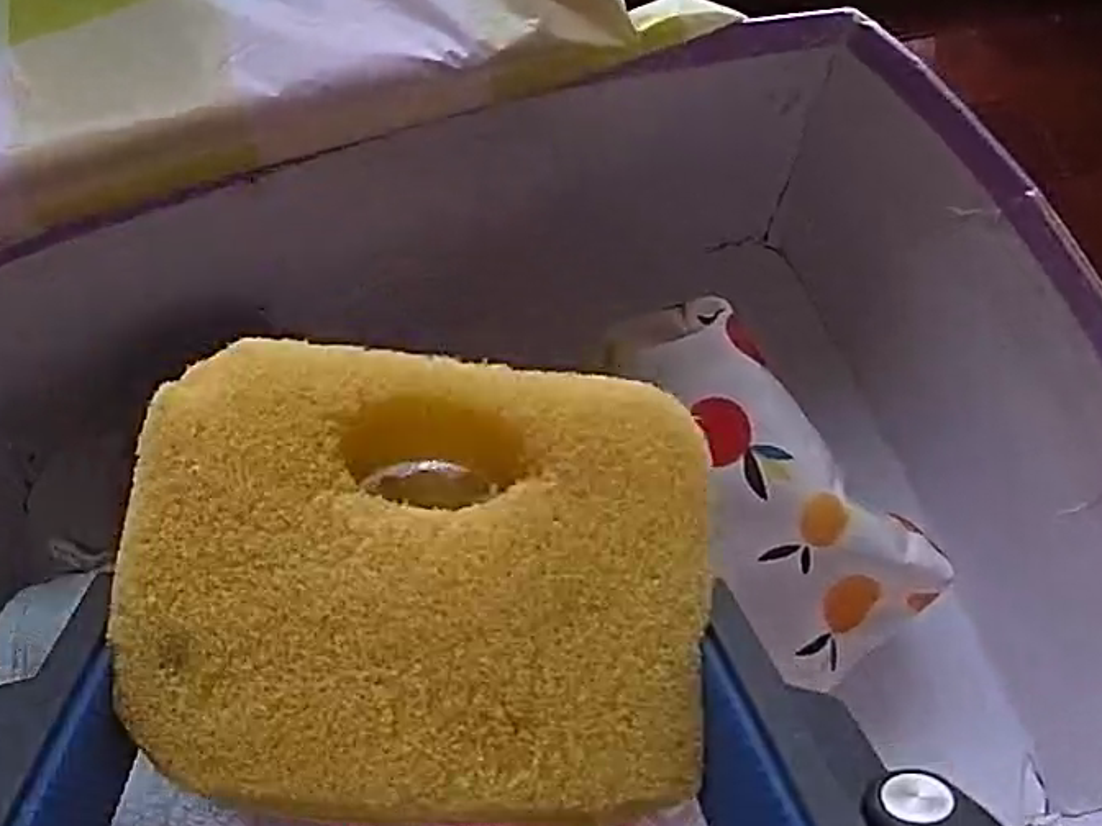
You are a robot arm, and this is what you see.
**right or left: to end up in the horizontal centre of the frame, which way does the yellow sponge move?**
right

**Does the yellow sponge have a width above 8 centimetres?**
no

